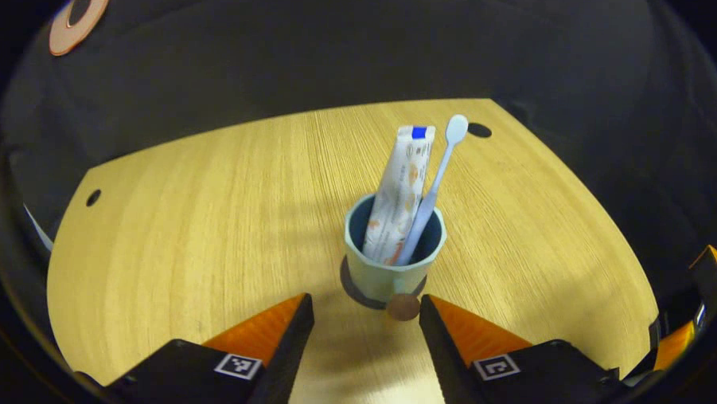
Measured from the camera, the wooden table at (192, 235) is 315 millimeters away.
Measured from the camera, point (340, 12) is 287 millimeters away.
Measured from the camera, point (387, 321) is 244 millimeters away.
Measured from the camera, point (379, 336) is 233 millimeters away.
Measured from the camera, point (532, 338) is 209 millimeters away.
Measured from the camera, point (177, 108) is 360 millimeters away.
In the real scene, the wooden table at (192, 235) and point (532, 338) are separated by 481 millimeters, point to point.
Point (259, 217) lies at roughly 339 millimeters from the camera.
